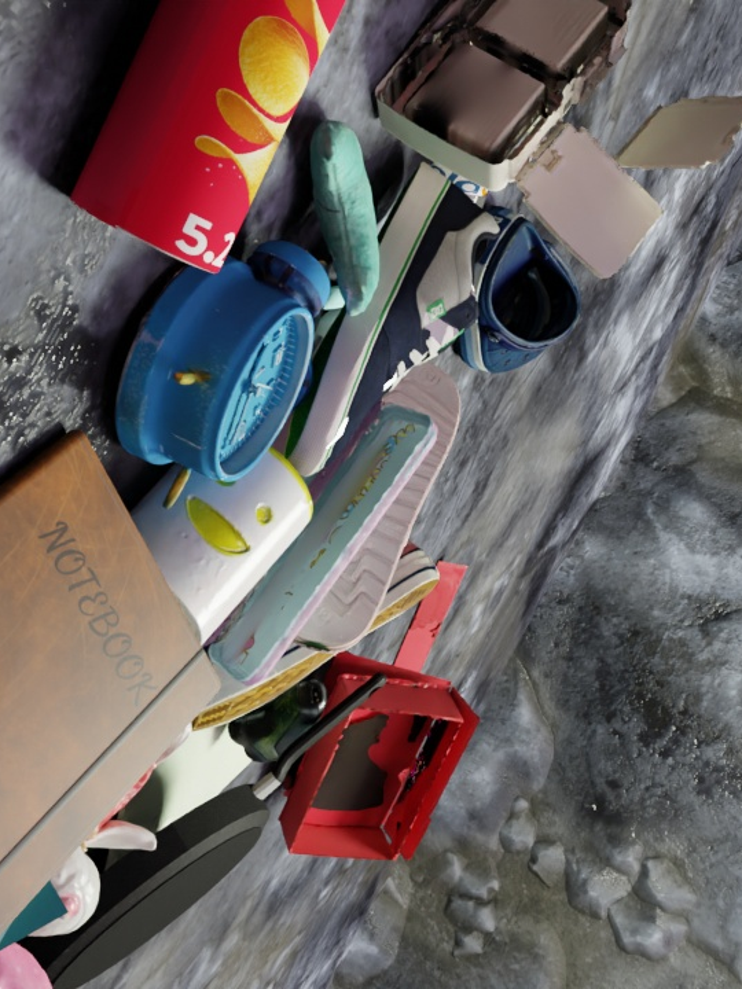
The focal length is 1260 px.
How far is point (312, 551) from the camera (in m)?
0.79
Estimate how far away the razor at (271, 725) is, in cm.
102.4
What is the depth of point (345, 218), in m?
0.68
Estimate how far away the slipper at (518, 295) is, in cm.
110.2
